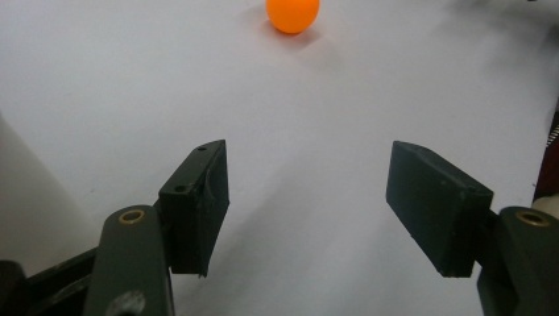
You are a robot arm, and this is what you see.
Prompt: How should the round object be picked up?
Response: Close the jaws gently around its middle, since it could roll away.

Prompt: If I drew a straight line from the ball at (293, 13) to the point at (335, 79), how long would it be (centimeters)? No need to be exact. Reply in plain English.
Response: The real-world distance between the ball at (293, 13) and the point at (335, 79) is approximately 6 centimeters.

Prompt: the point at (351, 96) or the point at (293, 186) nearer to camera
Reply in plain English.
Response: When the point at (351, 96) and the point at (293, 186) are compared by distance to the camera, the closer is the point at (293, 186).

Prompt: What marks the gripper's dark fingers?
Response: They have round, brass-colored rings set into them.

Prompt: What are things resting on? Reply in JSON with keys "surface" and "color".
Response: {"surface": "flat, plain surface", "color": "white"}

